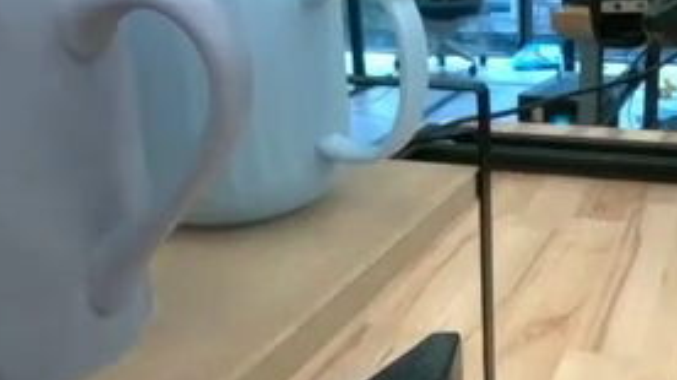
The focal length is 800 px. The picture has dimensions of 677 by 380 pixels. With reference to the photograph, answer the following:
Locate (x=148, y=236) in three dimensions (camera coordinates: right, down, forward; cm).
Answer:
(-4.0, 1.1, 18.8)

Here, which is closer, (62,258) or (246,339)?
(62,258)

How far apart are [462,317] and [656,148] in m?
0.37

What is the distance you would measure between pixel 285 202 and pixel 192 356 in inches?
3.38

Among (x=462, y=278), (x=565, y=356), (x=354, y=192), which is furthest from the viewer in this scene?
(x=462, y=278)

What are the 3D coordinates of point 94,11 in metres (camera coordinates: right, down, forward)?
(-0.046, -0.035, 0.170)

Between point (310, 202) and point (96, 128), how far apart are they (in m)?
0.12

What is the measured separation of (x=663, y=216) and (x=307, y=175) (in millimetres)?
456

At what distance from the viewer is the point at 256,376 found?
0.19m

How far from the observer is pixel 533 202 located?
692 mm

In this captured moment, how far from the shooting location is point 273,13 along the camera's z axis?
0.25 m

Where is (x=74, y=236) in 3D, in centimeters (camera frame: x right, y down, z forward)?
(-5.3, 1.0, 18.1)

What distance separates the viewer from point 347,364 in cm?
47.1

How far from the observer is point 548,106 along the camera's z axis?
2.52 meters

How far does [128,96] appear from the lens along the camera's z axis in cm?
19.2

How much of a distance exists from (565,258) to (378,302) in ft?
0.48

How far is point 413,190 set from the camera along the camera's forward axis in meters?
0.30

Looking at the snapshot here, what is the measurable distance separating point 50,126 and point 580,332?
37.5 centimetres

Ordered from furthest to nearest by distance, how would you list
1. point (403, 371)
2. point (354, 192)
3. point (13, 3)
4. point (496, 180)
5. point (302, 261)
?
point (496, 180) → point (354, 192) → point (302, 261) → point (13, 3) → point (403, 371)

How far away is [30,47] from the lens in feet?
0.54

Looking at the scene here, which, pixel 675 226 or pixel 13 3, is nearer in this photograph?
pixel 13 3

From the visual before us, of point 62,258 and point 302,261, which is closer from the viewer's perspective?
point 62,258

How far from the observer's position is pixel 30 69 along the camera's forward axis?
0.542 feet
